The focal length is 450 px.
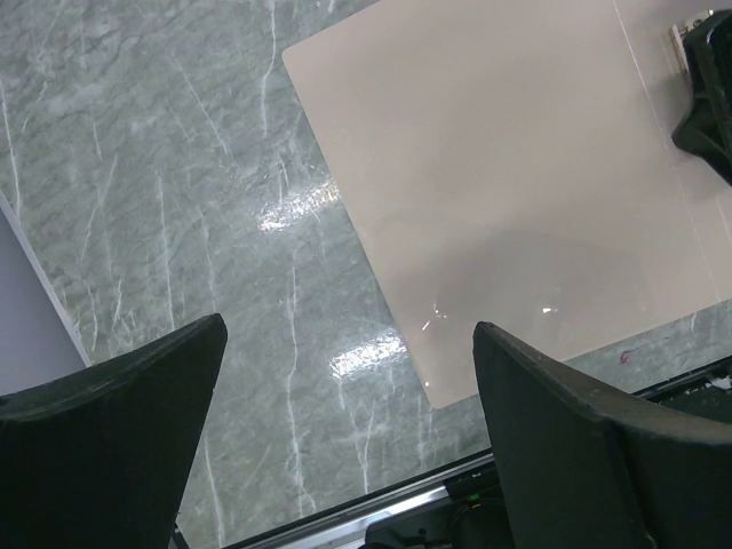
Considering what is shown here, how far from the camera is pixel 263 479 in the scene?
0.39 metres

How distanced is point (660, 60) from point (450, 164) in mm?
165

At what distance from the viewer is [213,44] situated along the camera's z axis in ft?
1.13

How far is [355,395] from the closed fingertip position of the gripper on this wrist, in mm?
236

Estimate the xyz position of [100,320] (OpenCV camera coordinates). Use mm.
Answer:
(-227, 37, 381)

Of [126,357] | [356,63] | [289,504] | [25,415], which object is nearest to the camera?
[25,415]

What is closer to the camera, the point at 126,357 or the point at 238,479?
the point at 126,357

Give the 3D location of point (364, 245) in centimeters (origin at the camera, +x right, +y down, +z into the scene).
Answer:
(0.0, -2.5, 35.4)

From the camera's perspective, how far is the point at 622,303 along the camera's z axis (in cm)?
34.3

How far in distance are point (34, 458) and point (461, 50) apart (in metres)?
0.35

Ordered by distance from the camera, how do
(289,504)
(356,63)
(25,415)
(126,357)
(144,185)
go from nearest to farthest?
(25,415)
(126,357)
(356,63)
(144,185)
(289,504)

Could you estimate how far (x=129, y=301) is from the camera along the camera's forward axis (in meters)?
0.38

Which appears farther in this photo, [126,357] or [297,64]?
[297,64]

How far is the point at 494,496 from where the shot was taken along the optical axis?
36.1cm

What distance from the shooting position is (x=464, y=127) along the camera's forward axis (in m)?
0.34

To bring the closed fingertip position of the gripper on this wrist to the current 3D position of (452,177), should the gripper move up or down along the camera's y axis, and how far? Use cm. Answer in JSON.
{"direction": "up", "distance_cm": 9.4}

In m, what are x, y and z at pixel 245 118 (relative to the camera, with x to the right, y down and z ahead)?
(-0.093, -0.124, 0.349)

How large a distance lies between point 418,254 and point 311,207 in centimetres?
9.1

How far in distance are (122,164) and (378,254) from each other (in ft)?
0.72

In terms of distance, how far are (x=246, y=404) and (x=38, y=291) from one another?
20.5cm

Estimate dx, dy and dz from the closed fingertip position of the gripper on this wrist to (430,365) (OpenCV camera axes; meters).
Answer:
(0.059, 0.054, 0.213)

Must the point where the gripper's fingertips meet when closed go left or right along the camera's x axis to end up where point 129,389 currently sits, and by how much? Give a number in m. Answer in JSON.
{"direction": "left", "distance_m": 0.042}

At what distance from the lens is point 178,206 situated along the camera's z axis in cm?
36.3

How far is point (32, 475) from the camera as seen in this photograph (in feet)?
0.21

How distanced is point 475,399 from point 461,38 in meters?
0.28

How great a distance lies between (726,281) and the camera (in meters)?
0.34

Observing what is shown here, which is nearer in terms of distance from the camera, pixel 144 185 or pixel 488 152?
pixel 488 152
